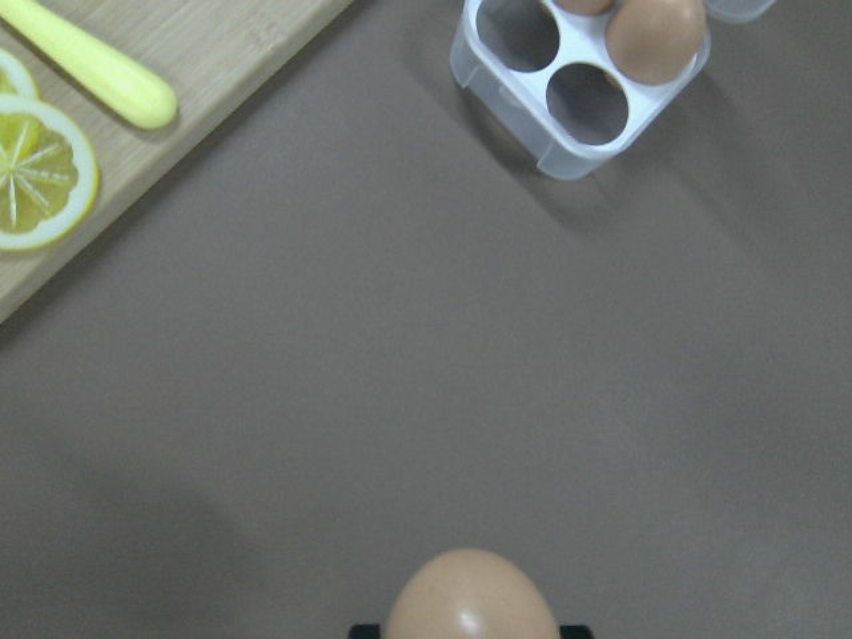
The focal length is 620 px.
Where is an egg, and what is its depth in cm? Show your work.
Location: (469, 593)
Opposite edges: (400, 593), (539, 593)
Size in pixels = 539 - 400 = 139 px
Physical size ≈ 3.3 cm
Depth = focal length · physical size / size in pixels = 620 · 3.3 / 139 = 14.7 cm
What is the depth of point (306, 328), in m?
0.286
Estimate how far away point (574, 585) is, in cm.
29.4
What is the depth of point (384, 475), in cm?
28.3
